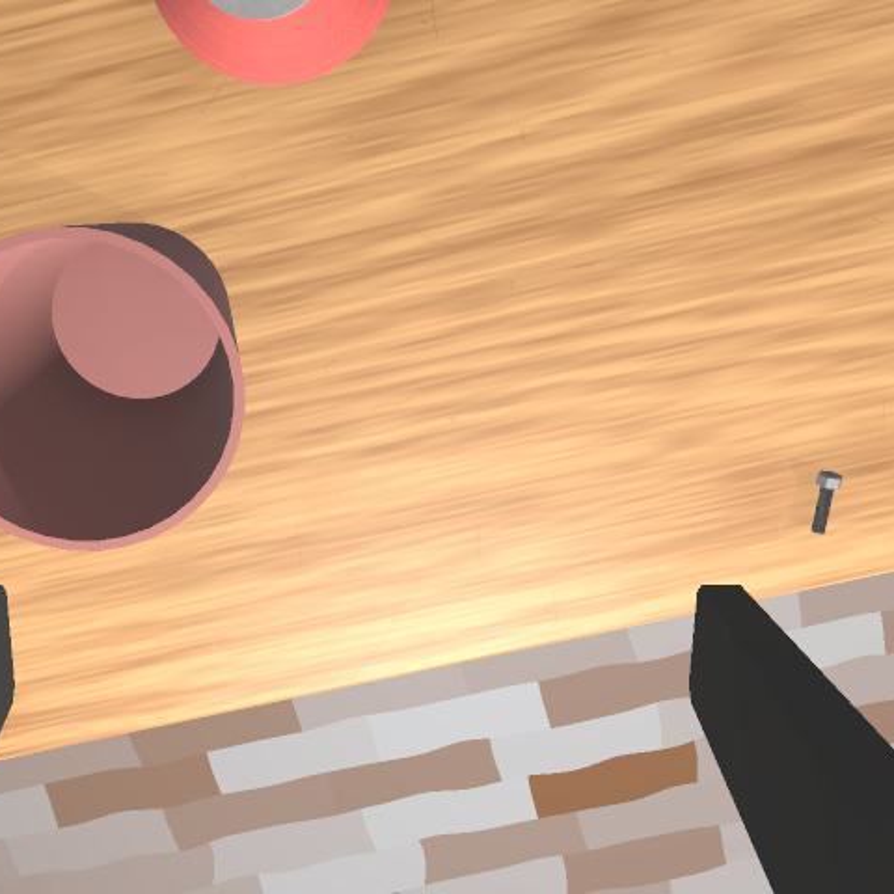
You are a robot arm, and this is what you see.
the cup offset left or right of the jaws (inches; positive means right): -3.7
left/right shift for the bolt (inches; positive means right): 6.5
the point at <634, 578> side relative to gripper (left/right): right
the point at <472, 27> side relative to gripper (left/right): right
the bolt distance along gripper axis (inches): 11.6
